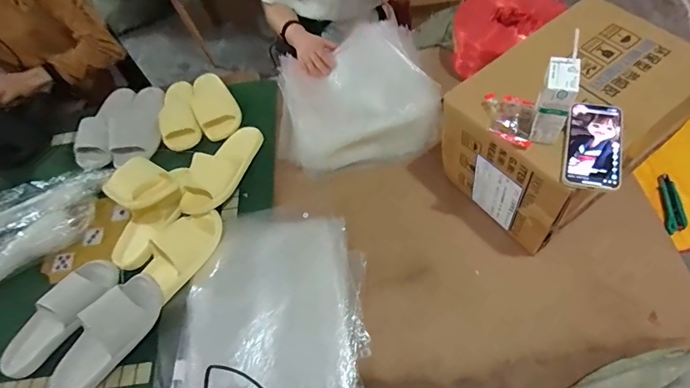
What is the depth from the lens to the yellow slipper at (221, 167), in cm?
87.7
